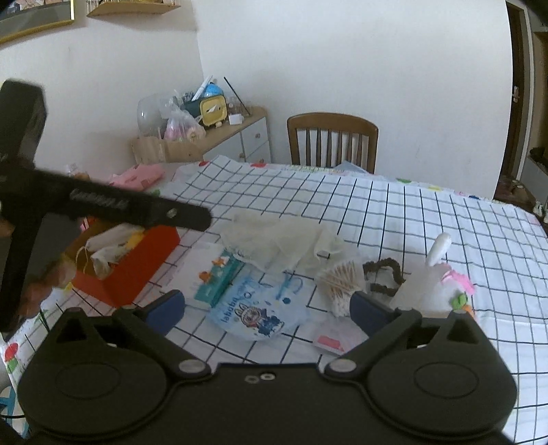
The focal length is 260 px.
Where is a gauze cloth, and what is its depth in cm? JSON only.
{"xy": [276, 244], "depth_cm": 36.7}
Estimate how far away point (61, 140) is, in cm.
60.3
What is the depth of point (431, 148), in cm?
102.6
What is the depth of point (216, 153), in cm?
88.8
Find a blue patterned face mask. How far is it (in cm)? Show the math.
Position in the image: (252, 309)
Edges: (211, 309), (305, 307)
Apparent size = √((305 - 211)² + (309 - 307)²) = 94 px
Actual size ≈ 12.0 cm
Distance = focal length · actual size / apparent size = 260 · 12.0 / 94 = 33.2 cm
